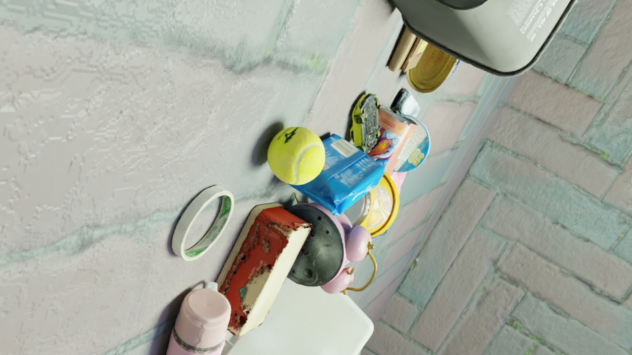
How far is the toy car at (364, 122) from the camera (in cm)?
91.0
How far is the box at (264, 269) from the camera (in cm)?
80.4
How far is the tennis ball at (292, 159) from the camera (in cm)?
68.9
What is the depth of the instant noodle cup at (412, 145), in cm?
108.3
